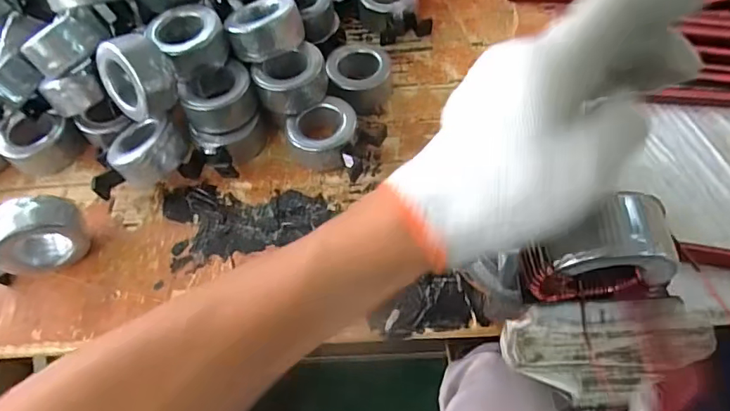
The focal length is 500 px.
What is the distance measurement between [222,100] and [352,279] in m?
0.307

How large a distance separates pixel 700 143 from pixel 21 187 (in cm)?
67.7

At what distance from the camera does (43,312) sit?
0.436 meters

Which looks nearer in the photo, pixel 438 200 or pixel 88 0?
pixel 438 200

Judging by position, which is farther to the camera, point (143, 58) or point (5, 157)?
point (5, 157)

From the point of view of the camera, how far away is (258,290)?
8.51 inches

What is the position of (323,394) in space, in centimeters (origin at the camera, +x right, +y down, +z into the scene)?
(-9.3, 41.8, 110.8)

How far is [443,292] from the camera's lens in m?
0.420

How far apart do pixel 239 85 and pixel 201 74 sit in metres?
0.039

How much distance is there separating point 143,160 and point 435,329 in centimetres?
30.1

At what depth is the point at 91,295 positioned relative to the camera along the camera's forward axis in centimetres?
44.2

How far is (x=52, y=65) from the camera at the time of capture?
0.448m

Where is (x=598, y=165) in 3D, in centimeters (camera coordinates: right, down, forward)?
(9.5, -1.6, 20.3)

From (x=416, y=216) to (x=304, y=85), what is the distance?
292mm

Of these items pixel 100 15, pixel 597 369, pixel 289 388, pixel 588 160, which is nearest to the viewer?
pixel 588 160

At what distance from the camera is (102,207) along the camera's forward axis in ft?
1.595

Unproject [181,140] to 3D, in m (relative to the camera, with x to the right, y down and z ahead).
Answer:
(-0.176, -0.062, 0.480)

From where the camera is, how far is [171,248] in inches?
18.04

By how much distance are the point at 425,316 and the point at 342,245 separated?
0.214 metres

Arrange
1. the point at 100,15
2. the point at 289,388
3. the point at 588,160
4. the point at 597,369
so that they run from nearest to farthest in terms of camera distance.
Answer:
the point at 588,160, the point at 597,369, the point at 100,15, the point at 289,388

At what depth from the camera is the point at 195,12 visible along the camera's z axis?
0.468m

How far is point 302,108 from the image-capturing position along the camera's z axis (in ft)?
1.581

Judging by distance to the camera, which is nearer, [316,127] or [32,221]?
[32,221]
